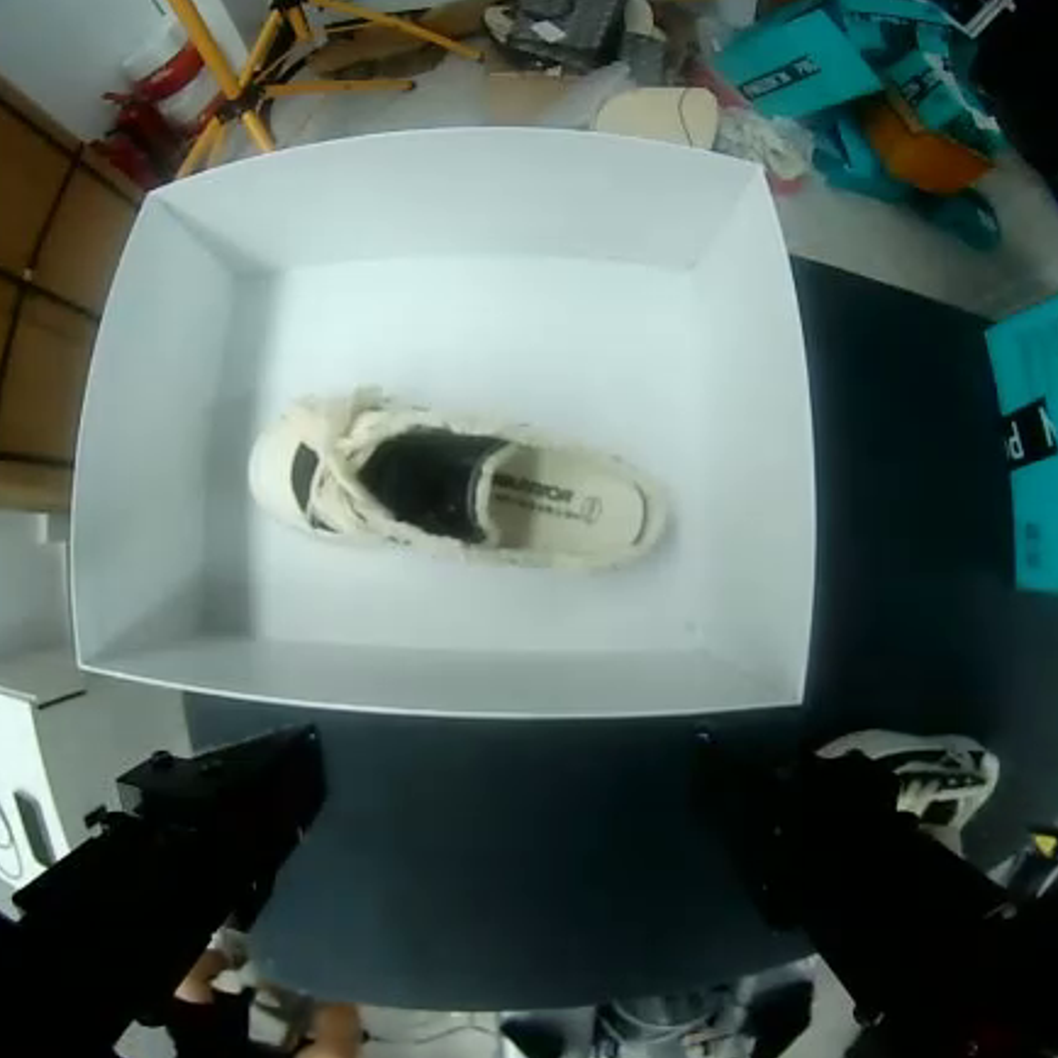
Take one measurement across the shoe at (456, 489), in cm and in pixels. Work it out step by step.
Physical size ~ 7.4 cm
Endpoints: (443, 551), (472, 422)
Size in the image = sqrt((472 - 443)**2 + (551 - 422)**2) = 132 px
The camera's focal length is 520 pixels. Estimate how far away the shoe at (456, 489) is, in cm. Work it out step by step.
Depth = focal length * physical size / size in the image = 520 * 7.4 / 132 = 29.2 cm
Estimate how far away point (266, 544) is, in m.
0.34
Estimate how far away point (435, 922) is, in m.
0.35
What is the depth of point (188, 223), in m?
0.25
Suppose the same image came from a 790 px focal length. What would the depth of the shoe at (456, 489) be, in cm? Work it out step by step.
Depth = focal length * physical size / size in the image = 790 * 7.4 / 132 = 44.3 cm
